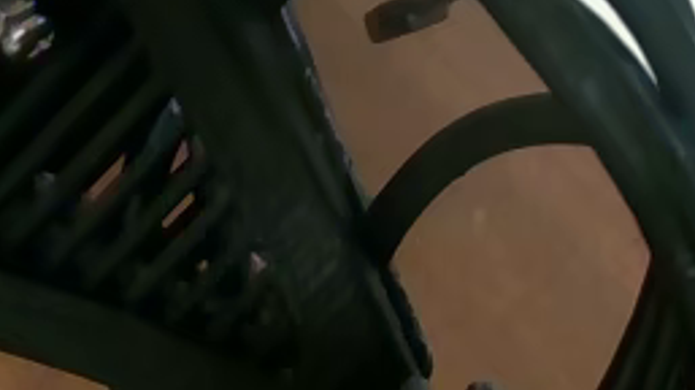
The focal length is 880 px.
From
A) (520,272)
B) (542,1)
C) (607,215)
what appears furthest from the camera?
(607,215)

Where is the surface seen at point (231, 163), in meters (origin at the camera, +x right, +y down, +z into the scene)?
(-0.012, -0.004, 0.099)

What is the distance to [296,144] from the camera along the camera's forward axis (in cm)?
9.9

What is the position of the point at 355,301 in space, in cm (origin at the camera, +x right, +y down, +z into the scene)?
(0.1, 1.2, 10.4)

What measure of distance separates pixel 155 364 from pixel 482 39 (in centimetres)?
61.1

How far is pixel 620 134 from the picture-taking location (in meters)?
0.084

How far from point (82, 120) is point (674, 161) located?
0.207ft

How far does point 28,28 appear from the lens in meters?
0.094

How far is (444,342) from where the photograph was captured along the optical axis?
20.75 inches

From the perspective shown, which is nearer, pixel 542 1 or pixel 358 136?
pixel 542 1

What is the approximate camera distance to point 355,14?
25.89 inches

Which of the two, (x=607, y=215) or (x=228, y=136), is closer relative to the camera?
(x=228, y=136)

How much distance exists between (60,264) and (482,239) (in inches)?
19.21

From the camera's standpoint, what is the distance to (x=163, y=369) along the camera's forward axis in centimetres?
10.7

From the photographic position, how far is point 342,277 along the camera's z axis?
103mm

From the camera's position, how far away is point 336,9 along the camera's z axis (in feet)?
2.150

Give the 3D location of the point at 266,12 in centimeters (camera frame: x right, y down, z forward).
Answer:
(-0.9, -2.2, 10.4)

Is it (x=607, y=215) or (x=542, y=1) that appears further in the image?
(x=607, y=215)

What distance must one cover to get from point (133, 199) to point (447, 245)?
1.549ft

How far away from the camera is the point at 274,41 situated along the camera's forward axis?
0.103 metres

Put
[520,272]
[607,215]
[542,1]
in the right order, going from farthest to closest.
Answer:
[607,215], [520,272], [542,1]

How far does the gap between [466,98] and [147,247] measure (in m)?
0.556
